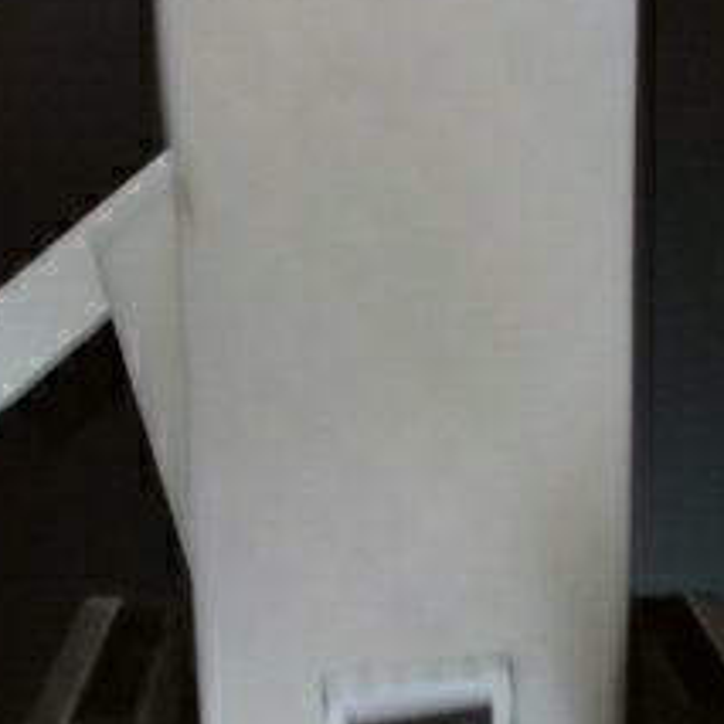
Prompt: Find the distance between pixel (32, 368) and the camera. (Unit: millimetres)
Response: around 193 mm

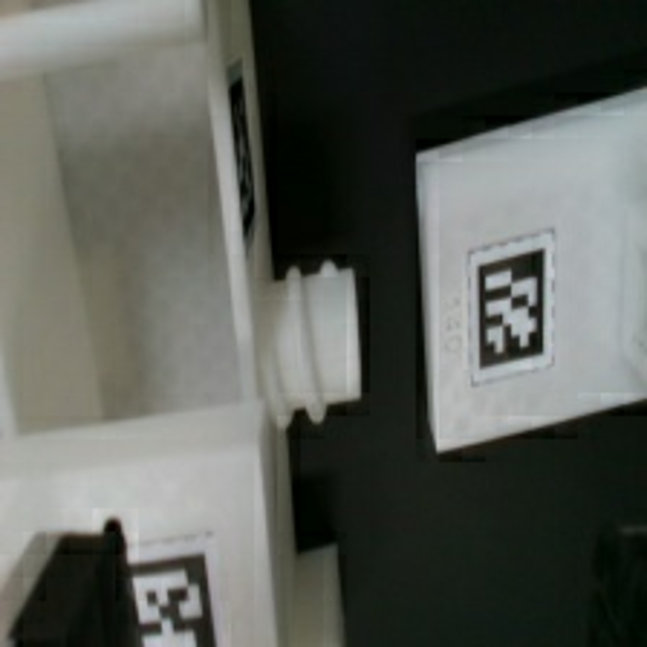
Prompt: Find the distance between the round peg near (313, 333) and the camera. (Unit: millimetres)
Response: around 114 mm

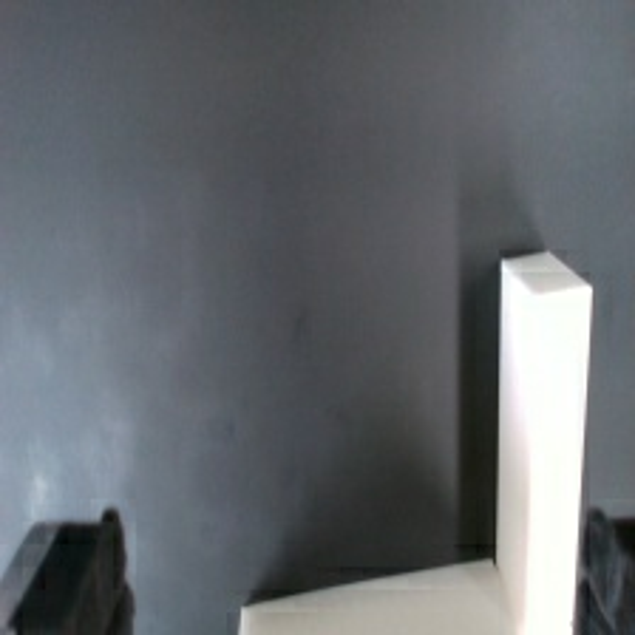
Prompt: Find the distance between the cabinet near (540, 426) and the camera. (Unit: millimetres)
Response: around 169 mm

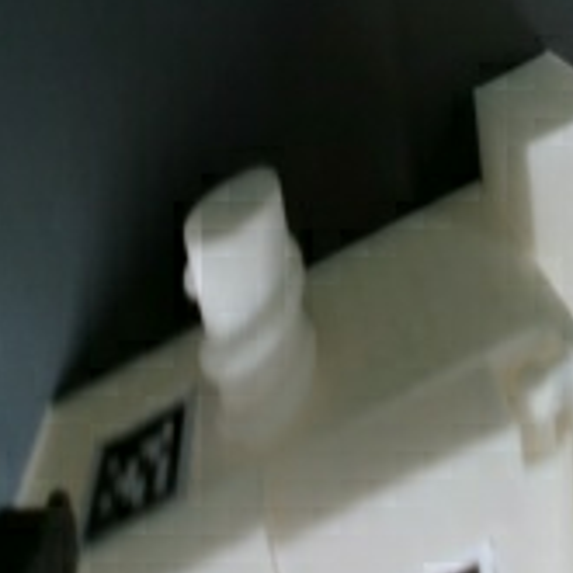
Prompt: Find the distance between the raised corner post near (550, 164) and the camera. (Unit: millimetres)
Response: around 111 mm

